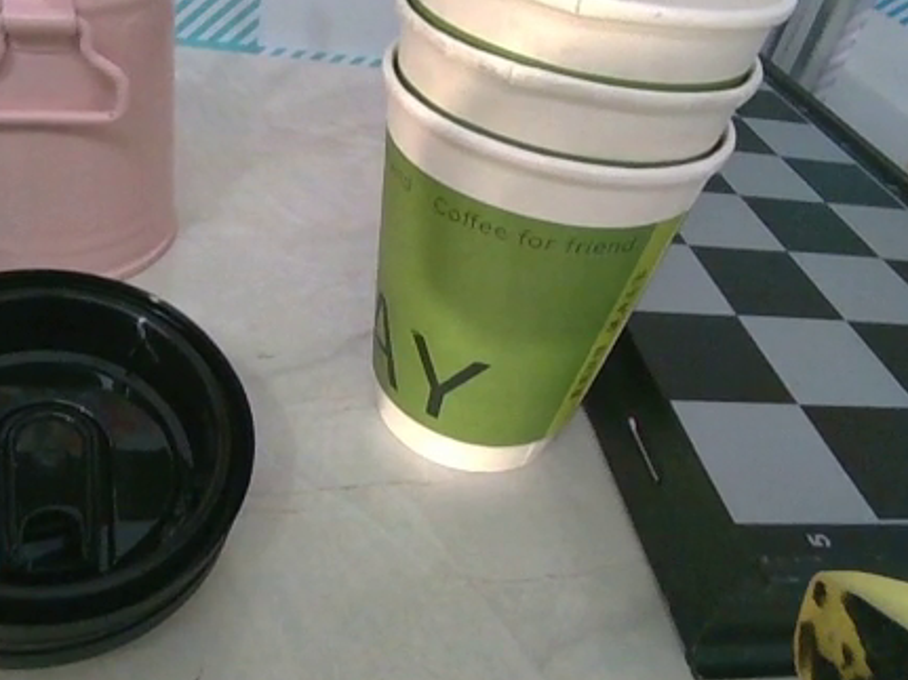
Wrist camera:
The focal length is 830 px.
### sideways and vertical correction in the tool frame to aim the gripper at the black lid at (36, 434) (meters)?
left by 0.083 m, down by 0.043 m

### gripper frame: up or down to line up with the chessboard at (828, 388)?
down

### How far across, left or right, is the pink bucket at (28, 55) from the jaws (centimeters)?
left by 10.0 cm

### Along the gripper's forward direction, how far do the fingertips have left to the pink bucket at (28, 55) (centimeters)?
17.1 cm

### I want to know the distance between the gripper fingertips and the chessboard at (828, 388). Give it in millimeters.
199 mm

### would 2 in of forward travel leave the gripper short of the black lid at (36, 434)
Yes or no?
yes

